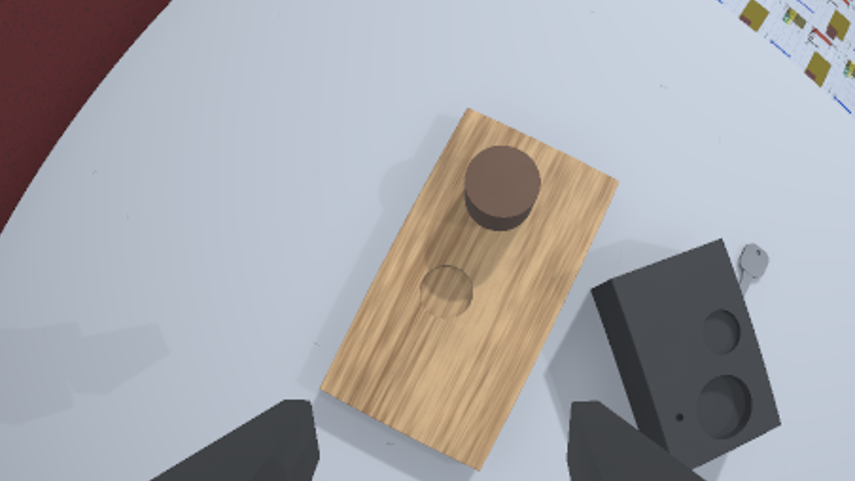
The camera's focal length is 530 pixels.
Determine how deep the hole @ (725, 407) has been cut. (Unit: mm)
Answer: 9
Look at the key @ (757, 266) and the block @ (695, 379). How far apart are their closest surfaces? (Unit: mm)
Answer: 12
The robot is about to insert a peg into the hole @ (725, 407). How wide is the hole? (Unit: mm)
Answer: 37
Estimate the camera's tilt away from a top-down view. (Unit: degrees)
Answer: 13
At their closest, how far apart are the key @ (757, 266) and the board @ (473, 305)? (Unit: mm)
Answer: 101
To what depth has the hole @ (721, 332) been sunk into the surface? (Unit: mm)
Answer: 5
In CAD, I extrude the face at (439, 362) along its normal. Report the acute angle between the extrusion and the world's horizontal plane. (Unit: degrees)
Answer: 90
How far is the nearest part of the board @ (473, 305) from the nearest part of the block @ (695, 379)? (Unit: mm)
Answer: 14
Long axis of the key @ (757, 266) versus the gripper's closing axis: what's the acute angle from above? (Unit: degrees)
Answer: 58
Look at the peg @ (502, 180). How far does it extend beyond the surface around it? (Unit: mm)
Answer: 33
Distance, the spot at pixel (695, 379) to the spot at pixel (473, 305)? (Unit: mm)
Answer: 134
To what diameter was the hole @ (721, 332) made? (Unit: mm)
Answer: 26
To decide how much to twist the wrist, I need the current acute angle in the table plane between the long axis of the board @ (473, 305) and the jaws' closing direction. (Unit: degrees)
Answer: 63
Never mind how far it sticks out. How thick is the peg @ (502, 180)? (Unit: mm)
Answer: 41
